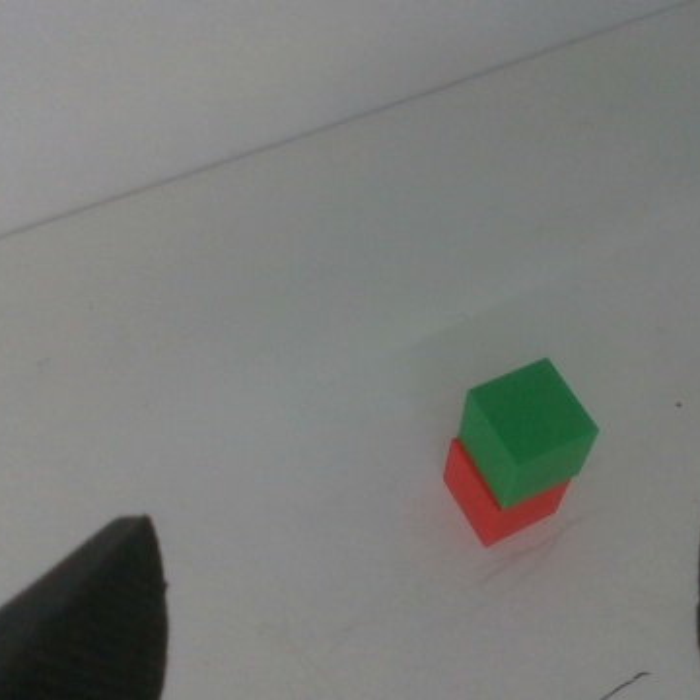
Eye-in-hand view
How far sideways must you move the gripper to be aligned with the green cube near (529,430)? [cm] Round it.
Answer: Right by 6 centimeters.
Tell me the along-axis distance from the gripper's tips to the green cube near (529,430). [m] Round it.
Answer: 0.29 meters.
